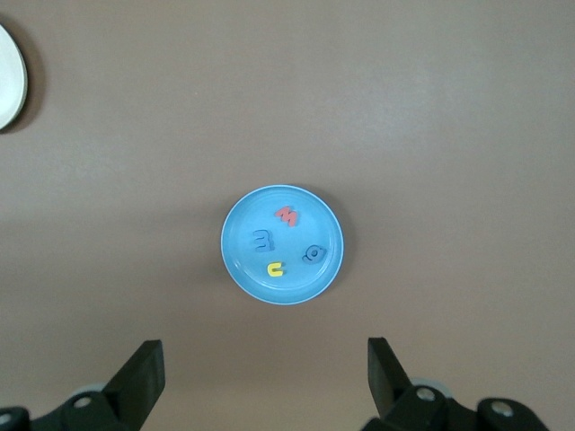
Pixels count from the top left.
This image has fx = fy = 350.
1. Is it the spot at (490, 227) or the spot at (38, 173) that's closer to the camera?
The spot at (490, 227).
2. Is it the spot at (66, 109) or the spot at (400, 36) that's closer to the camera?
The spot at (400, 36).
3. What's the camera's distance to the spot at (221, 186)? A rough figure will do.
574 millimetres.
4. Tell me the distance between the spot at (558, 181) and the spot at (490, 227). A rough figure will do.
111 millimetres.
